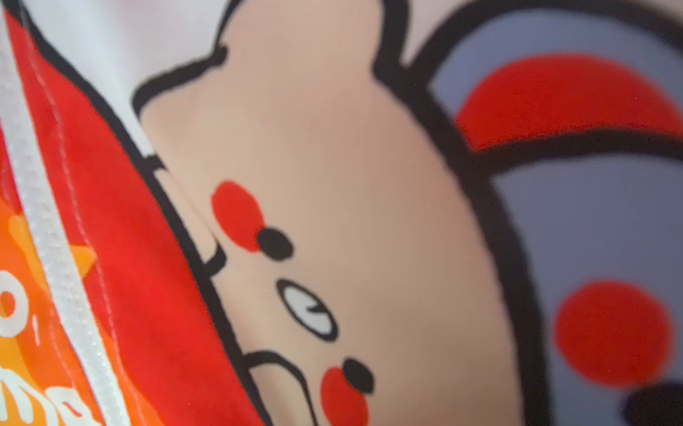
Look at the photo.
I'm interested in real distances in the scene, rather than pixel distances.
Input: how far between the point at (x=24, y=201) and the point at (x=111, y=184)
Output: Somewhere around 2.8 centimeters.
Input: Would you say the point at (x=633, y=292) is behind the point at (x=304, y=371), depth-wise, from the camera's view? (yes/no)
Output: No
Input: Quick sanity check: the point at (x=230, y=249) more than 17 centimeters out from the camera? (yes/no)
Output: No
Input: How much distance separates the camera from the point at (x=292, y=244)?
Output: Close to 7.0 centimeters.
Input: The point at (x=29, y=37) — depth?
Output: Maybe 8.0 centimeters.
Input: How far away does the point at (x=111, y=184) sit from the point where this was shot?
Output: About 8.5 centimeters from the camera.
Input: What depth does the camera see the point at (x=24, y=201) at?
Output: Roughly 9.2 centimeters from the viewpoint.
